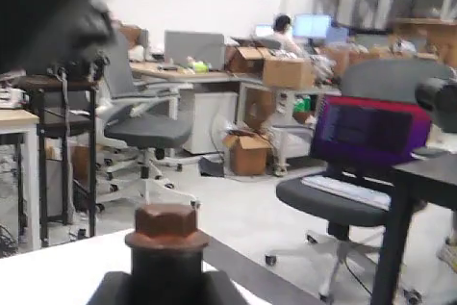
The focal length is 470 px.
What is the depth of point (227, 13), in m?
5.255
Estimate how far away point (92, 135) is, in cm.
235.9
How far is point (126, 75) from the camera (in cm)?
277.3
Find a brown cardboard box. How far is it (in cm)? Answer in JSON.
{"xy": [283, 72], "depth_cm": 338.9}
